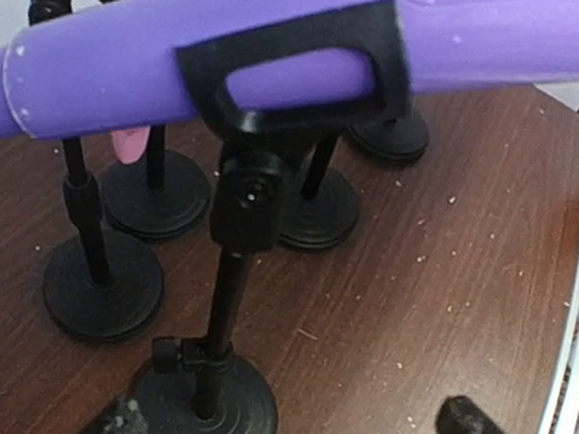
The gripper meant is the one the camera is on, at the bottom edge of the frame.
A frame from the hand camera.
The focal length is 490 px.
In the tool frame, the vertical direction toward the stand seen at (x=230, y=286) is down.
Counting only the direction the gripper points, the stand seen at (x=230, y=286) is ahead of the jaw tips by 0.09 m.
